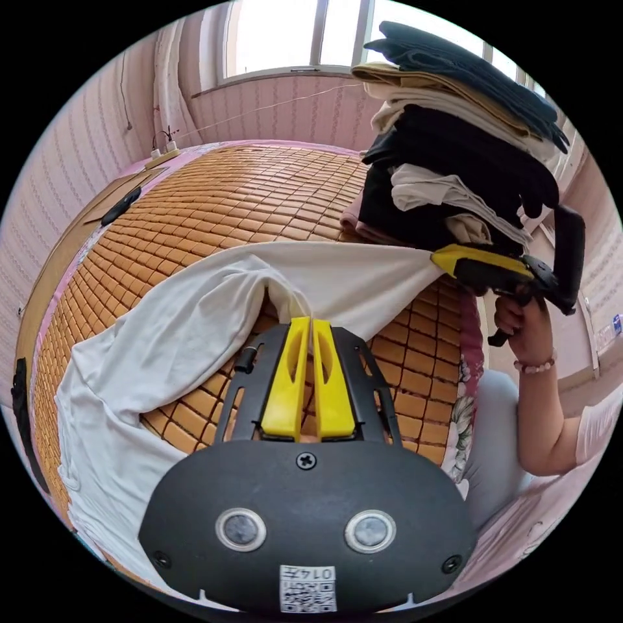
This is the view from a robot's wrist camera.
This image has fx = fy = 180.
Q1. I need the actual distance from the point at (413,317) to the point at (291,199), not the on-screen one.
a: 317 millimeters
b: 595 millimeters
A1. a

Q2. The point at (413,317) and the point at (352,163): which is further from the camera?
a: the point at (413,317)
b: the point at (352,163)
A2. b

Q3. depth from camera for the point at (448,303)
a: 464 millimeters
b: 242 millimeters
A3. b

